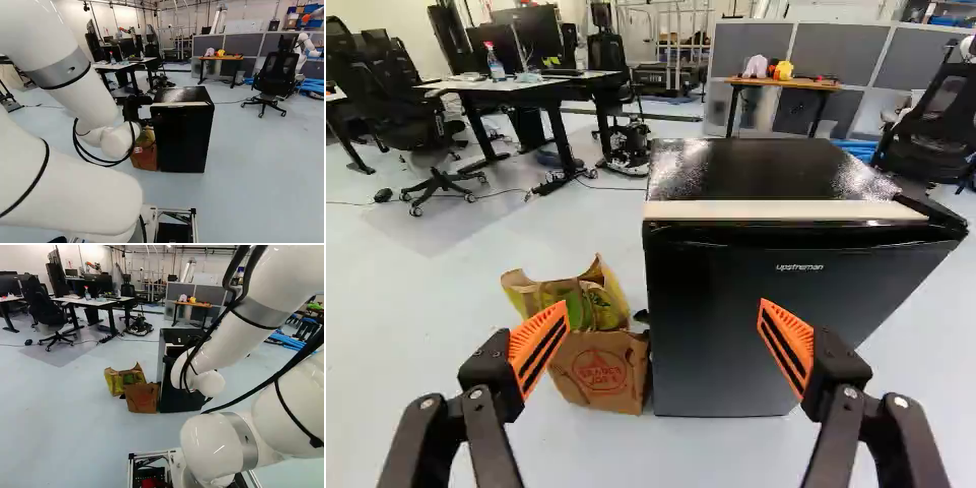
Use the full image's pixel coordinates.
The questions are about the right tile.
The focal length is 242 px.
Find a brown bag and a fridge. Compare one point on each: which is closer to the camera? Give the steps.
Brown bag: at (598, 375), depth ≈ 76.7 cm
Fridge: at (748, 269), depth ≈ 35.9 cm
Compare the depths: 35.9 < 76.7
Closer: fridge
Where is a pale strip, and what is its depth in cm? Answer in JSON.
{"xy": [783, 211], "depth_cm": 34.9}
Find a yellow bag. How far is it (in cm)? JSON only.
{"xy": [524, 291], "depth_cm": 92.1}
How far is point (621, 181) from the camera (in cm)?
220.1
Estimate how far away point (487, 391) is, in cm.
10.3
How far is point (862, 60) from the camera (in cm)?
222.5
